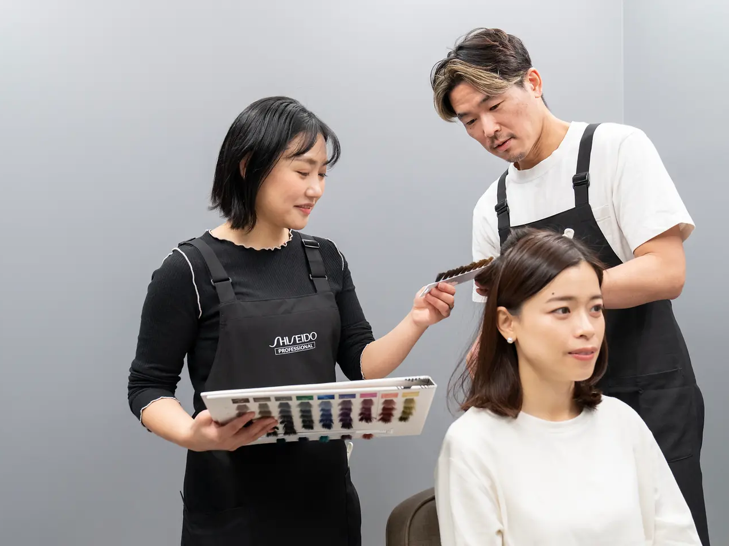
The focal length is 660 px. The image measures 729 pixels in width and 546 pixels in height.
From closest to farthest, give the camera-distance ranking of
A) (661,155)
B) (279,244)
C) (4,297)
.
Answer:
1. (279,244)
2. (4,297)
3. (661,155)

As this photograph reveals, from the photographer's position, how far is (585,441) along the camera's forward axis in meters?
1.41

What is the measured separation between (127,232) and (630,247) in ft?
5.04

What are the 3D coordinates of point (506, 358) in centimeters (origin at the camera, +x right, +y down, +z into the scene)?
(32, 19, 148)

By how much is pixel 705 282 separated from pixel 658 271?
0.95m

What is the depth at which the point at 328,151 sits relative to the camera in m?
2.16

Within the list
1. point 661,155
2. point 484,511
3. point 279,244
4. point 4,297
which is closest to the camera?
point 484,511

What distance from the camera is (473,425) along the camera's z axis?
1.40 metres

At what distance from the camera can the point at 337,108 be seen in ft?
7.64

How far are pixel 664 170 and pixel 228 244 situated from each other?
40.7 inches

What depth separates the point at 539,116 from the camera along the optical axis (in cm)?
169

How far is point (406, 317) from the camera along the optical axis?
1545 millimetres

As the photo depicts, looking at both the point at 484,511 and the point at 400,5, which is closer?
the point at 484,511

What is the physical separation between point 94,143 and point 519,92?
1.35m

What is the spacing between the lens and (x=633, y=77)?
2562mm

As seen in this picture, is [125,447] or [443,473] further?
[125,447]

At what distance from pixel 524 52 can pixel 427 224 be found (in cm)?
84

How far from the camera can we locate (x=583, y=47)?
2555mm

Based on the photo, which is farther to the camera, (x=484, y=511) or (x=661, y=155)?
(x=661, y=155)

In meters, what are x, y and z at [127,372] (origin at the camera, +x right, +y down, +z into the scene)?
(-0.77, 0.32, 2.14)

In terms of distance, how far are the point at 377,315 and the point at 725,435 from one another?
4.05 feet

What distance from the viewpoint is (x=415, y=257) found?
2.39 meters

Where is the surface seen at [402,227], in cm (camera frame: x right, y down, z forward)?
(14, -17, 238)
